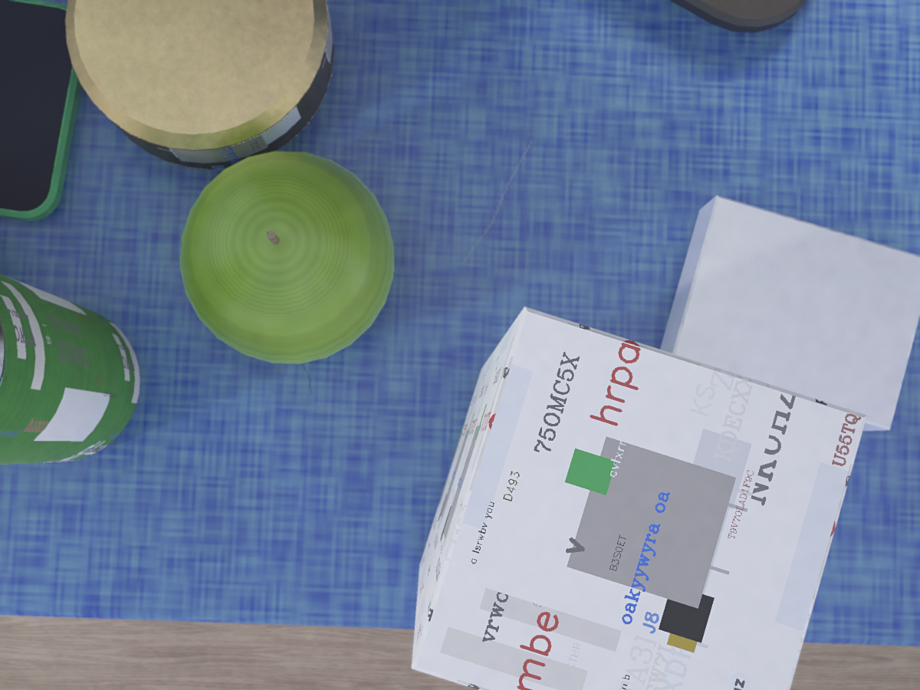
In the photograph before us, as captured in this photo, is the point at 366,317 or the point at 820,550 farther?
the point at 366,317

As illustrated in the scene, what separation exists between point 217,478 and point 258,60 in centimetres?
14.0

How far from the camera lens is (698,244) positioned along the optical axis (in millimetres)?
386

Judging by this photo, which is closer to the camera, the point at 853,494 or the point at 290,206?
the point at 290,206

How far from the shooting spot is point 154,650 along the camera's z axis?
1.28 meters

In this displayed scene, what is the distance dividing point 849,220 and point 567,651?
0.819 ft

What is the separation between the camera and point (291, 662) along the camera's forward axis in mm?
1280

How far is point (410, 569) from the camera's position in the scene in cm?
39.2

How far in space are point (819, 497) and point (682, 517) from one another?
2.6 centimetres

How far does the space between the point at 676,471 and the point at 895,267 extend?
0.657ft

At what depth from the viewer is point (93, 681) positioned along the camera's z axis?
4.174 ft

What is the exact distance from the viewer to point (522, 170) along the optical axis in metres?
0.41

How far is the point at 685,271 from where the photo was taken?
1.302 ft

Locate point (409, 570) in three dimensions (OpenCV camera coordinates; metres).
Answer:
(-0.017, 0.077, 0.392)

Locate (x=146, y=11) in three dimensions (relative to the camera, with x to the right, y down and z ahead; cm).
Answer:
(-10.1, -10.7, 37.1)

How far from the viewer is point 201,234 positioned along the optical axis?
34.5 cm

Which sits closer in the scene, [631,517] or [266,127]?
[631,517]
